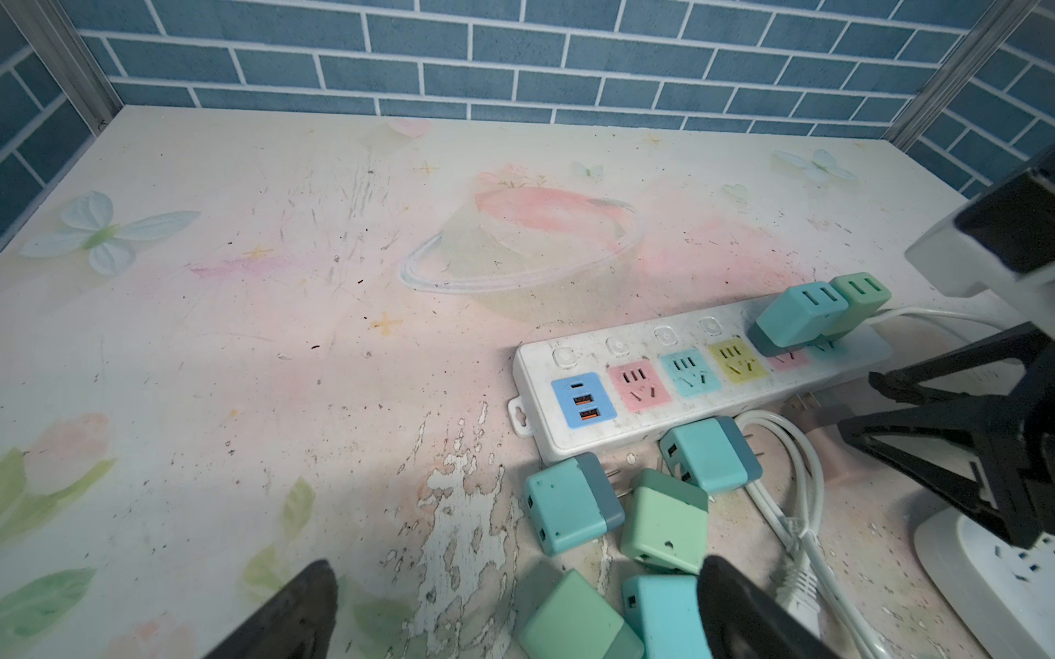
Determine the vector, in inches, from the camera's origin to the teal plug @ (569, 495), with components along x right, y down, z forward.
1.3, 2.8, 8.3
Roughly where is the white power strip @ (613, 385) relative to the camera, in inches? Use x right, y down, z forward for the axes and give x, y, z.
2.7, 0.7, 9.9
